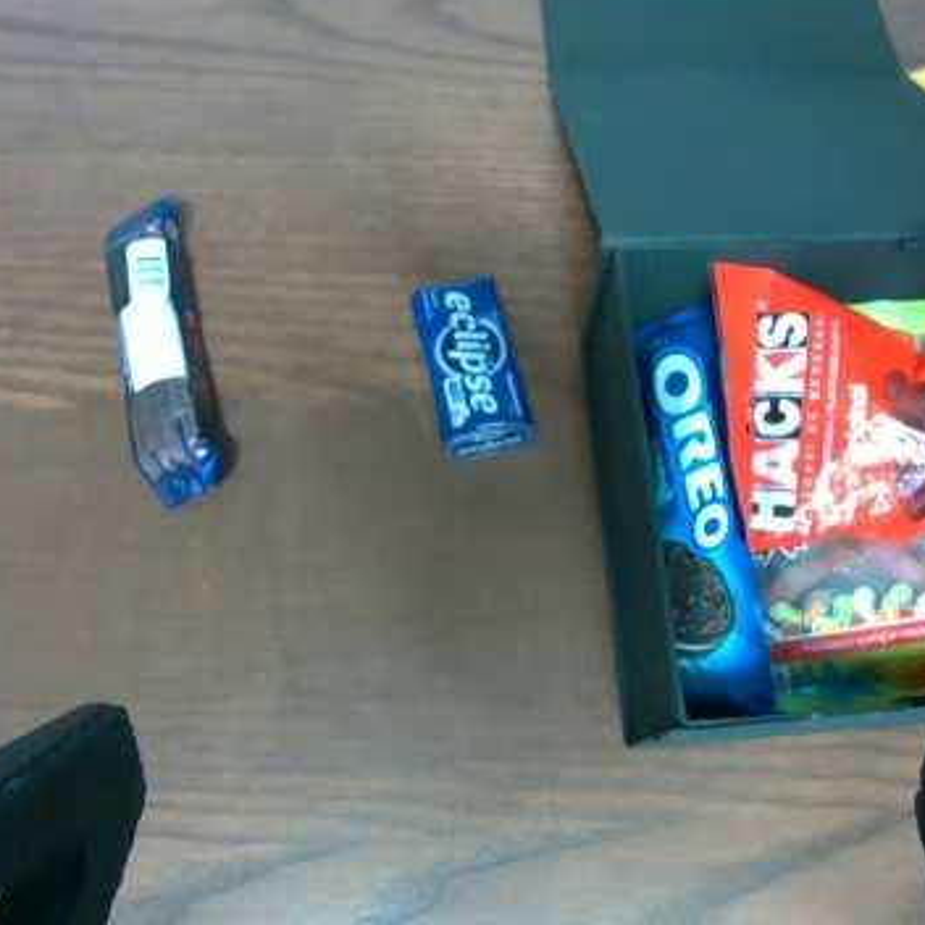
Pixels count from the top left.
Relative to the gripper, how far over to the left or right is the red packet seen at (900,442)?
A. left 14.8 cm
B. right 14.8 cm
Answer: B.
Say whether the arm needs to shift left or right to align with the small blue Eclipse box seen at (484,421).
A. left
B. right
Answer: A.
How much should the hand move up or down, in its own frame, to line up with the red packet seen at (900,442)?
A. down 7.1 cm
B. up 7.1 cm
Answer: A.
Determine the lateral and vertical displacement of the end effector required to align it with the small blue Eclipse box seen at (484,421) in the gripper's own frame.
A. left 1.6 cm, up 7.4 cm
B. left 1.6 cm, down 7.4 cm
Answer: B.
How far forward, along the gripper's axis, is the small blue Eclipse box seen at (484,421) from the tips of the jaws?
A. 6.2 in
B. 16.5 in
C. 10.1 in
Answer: C.
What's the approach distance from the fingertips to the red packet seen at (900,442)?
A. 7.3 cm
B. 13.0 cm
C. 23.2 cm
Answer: C.
